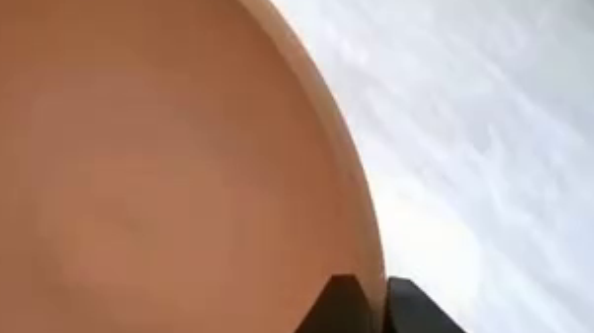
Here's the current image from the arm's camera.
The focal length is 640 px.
[request] Check the photo: how much farther is pixel (496, 310) than pixel (237, 192)?
[reply] approximately 16.5 cm
[request] For this image, determine the depth of pixel (510, 91).
[reply] approximately 34.5 cm
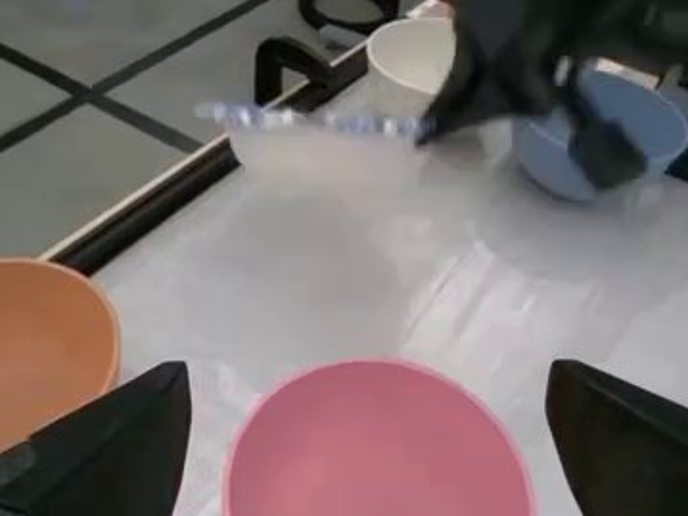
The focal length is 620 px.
[request] Check the photo: how much farther is pixel (326, 85) than pixel (50, 271)?
[reply] approximately 29.1 cm
[request] For this image, determine the depth of pixel (374, 432).
[reply] approximately 35.3 cm
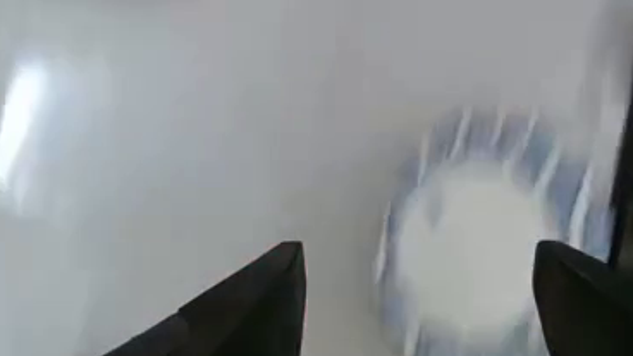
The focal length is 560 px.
[request] Check the photo: how much farther is pixel (620, 143) than pixel (262, 222)?
[reply] approximately 6.4 cm
[request] For this image, determine the depth of pixel (190, 334).
[reply] approximately 7.1 cm
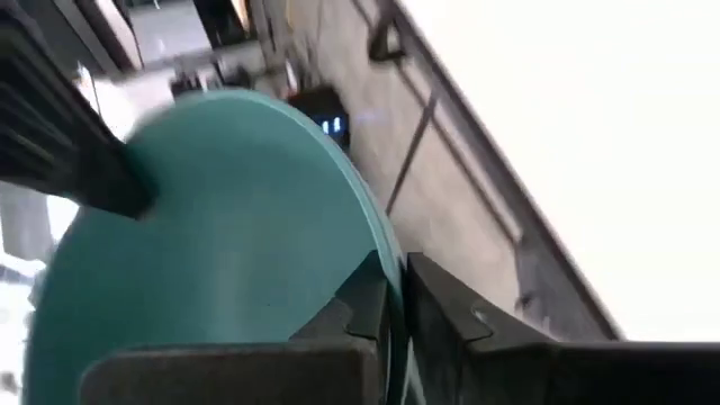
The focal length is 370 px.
[request] For this image, determine the depth of pixel (291, 226).
[reply] approximately 14.0 cm
